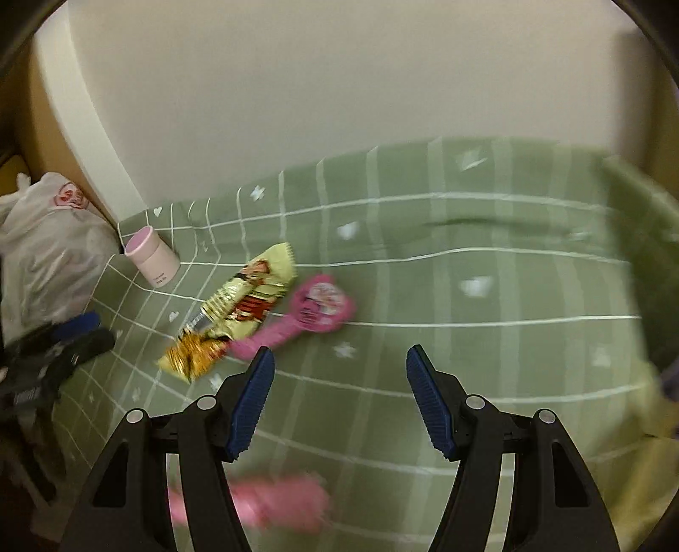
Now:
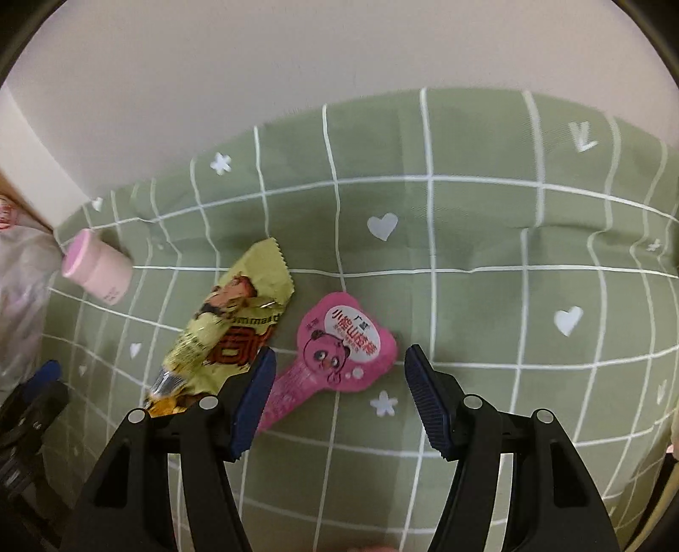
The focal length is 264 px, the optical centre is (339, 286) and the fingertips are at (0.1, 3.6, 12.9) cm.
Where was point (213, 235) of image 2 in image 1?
[246, 239]
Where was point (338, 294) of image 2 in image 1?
[321, 278]
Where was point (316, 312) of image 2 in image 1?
[306, 287]
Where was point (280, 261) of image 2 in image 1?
[288, 256]
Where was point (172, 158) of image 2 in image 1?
[224, 185]
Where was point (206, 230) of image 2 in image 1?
[242, 236]
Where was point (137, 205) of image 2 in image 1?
[193, 216]
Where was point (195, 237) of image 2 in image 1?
[234, 241]
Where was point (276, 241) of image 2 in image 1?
[288, 244]
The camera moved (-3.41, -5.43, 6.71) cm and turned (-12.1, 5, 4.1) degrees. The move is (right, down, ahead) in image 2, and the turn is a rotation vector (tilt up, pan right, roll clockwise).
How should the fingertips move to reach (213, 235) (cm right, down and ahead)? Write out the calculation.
Match in image 1: (246, 239)
Lens distortion: small
With the camera's turn undone = (246, 239) rotated by (12.1, -5, -4.1) degrees = (207, 184)
Shift in y = 184 - 235 = -51 px
Pixels from centre = 184 - 286 = -102 px
Depth = (focal length × move down - pixels from centre × move ahead) / shift = (264 × (-5.43) - (-102) × 6.71) / (-51) = (-1433.52 - (-684.42)) / (-51) = -749.1 / (-51) = 14.7 cm
Right of the camera ≈ -7.8 cm
Down from the camera ≈ -3.1 cm
From the fingertips = (right, down, depth) - fingertips = (-7.8, -3.1, 14.7) - (0.1, 3.6, 12.9) = (-7.9, -6.7, 1.8) cm
If I closed now, would that point be between the fingertips? no
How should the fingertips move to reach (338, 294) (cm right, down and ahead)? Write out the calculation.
Match in image 1: (321, 278)
Lens distortion: small
With the camera's turn undone = (321, 278) rotated by (12.1, -5, -4.1) degrees = (294, 223)
Shift in y = 223 - 294 = -71 px
Pixels from centre = 223 - 286 = -63 px
Depth = (focal length × move down - pixels from centre × move ahead) / shift = (264 × (-5.43) - (-63) × 6.71) / (-71) = (-1433.52 - (-422.73)) / (-71) = -1010.79 / (-71) = 14.2 cm
Right of the camera = (x - centre x) × depth / focal length = (338 - 339) × 14.2 / 264 = -0.1 cm
Down from the camera = (y - centre y) × depth / focal length = (294 - 286) × 14.2 / 264 = 0.4 cm
From the fingertips = (right, down, depth) - fingertips = (-0.1, 0.4, 14.2) - (0.1, 3.6, 12.9) = (-0.2, -3.2, 1.3) cm
If I closed now, would that point be between the fingertips? no
